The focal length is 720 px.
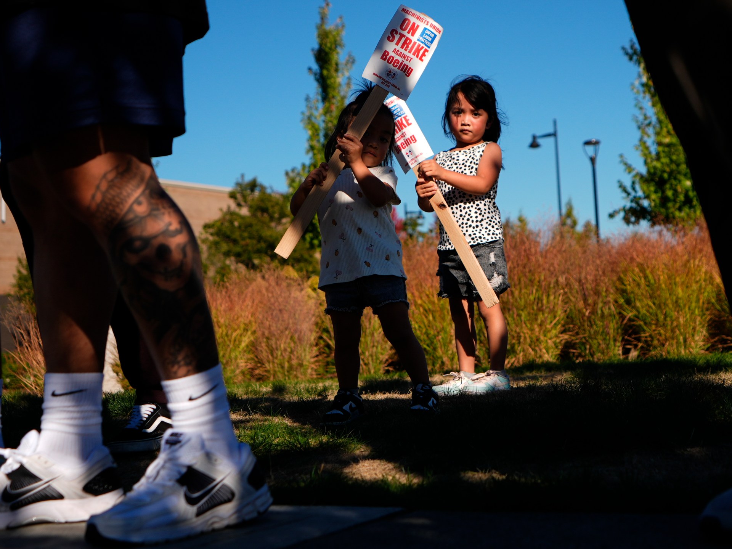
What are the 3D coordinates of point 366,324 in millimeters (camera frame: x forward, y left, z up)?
(7340, -12, -510)

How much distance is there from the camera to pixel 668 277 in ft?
22.0

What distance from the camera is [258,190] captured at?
70.8 ft

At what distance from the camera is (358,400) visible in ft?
10.3

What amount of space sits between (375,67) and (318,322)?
4.82 metres

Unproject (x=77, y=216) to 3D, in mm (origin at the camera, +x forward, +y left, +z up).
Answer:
(1568, 615, 124)

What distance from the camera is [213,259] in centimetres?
2031

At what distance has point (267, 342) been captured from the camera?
7619 mm

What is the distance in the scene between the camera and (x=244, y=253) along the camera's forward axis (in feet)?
61.7

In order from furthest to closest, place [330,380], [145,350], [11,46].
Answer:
[330,380] → [145,350] → [11,46]

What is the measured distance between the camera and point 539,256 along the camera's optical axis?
7207 millimetres

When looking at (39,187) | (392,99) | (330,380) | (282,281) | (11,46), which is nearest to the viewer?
(11,46)

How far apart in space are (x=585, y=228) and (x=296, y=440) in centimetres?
881

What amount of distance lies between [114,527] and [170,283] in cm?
48

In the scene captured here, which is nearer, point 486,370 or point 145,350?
point 145,350

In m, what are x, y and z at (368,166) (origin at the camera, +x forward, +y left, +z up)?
(3.62, -0.01, 0.54)

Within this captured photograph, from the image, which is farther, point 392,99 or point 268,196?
point 268,196

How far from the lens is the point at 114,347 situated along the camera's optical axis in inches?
261

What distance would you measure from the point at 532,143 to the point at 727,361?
21479mm

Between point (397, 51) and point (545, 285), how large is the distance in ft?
13.1

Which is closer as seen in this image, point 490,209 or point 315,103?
point 490,209

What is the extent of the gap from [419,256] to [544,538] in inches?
279

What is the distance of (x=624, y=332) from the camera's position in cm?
697
